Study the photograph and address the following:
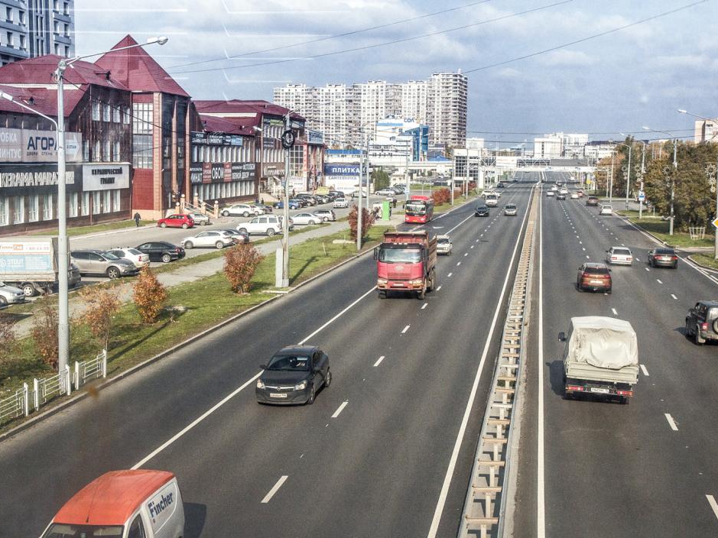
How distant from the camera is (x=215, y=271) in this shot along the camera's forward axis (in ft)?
170

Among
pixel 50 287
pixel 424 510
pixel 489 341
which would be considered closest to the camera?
pixel 424 510

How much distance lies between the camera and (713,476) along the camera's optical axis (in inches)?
689

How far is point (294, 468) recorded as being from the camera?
57.9ft

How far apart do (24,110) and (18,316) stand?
1265 inches

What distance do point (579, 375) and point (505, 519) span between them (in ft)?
32.7

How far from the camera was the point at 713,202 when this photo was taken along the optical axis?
75986mm

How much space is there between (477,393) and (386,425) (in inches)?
162

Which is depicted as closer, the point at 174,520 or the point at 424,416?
the point at 174,520

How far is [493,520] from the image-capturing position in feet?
45.9

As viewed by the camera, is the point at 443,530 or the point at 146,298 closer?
the point at 443,530

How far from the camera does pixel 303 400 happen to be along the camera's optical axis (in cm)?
2251

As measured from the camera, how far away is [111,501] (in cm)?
1176

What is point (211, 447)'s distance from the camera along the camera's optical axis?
1910cm

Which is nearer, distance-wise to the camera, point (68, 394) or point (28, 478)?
point (28, 478)

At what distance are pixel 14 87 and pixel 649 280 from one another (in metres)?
51.1

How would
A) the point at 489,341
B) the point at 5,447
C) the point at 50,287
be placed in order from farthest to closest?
the point at 50,287, the point at 489,341, the point at 5,447

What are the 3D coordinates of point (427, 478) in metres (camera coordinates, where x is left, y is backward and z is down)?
(-1.44, -17.11, 4.37)

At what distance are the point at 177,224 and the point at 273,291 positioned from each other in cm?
3727

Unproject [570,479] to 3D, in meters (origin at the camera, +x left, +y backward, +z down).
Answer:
(-4.42, -17.13, 4.40)

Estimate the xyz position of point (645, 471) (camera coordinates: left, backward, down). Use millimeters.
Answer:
(-6178, -17726, 4359)

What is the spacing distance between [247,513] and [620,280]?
3891 cm

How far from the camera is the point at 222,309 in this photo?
125 ft
